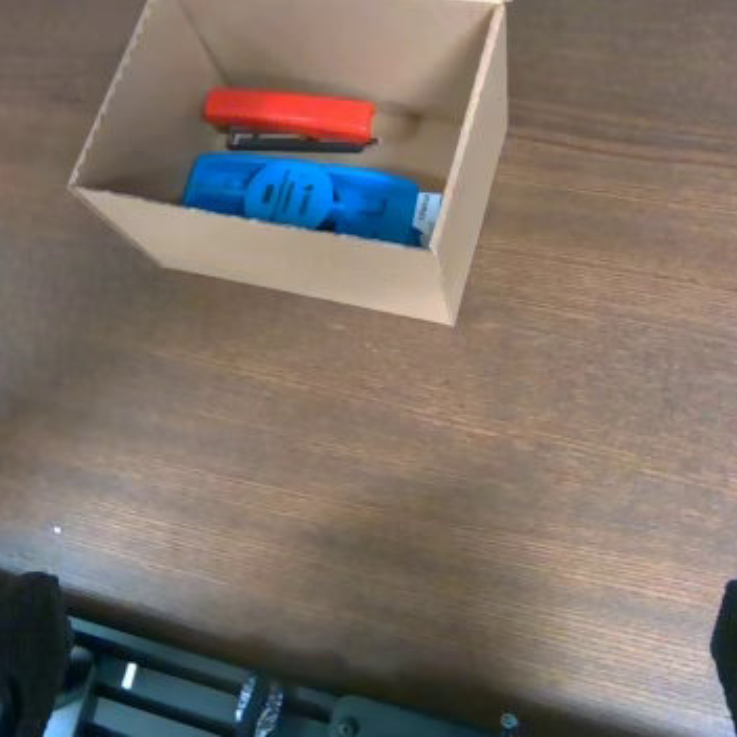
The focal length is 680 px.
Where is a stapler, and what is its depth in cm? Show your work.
Position in the image: (287, 120)
Edge pixels: (203, 118), (371, 123)
Span in the image = √((371 − 203)² + (123 − 118)²) = 168 px
True span ≈ 10.1 cm
Depth = focal length × true span / span in the image = 680 × 10.1 / 168 = 40.9 cm
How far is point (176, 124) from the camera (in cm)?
39.1
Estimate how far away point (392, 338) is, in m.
0.396
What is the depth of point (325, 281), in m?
0.374
